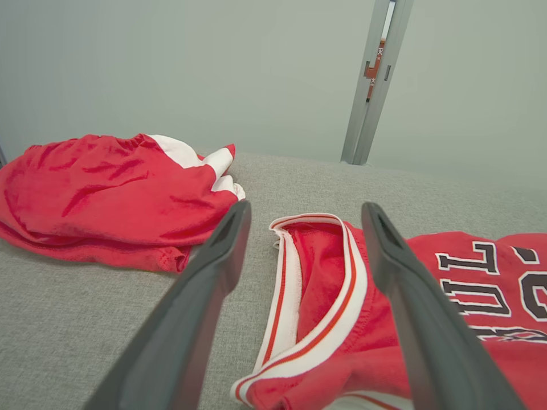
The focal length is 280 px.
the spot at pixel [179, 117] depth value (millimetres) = 725
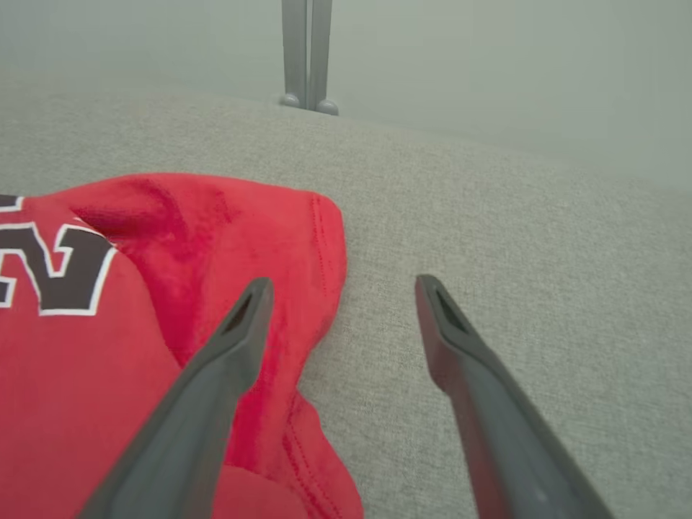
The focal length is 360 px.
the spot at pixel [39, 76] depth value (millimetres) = 338
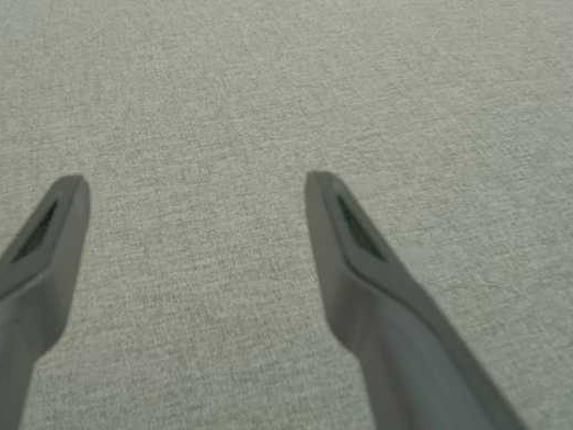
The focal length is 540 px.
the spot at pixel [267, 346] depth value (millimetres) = 170
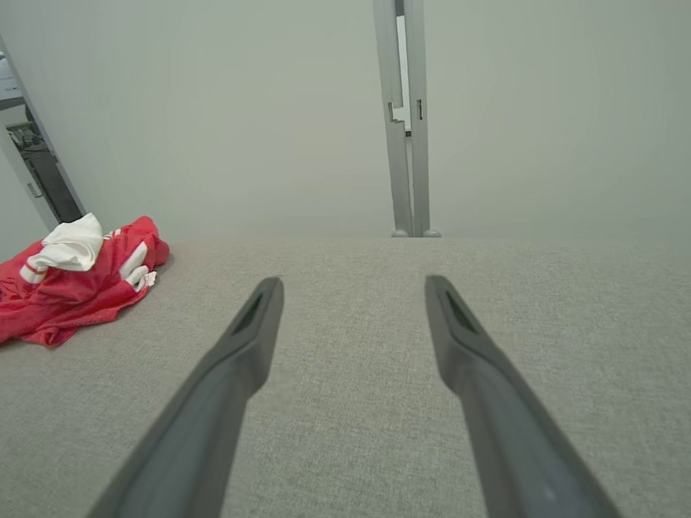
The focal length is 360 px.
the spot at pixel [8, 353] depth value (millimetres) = 366
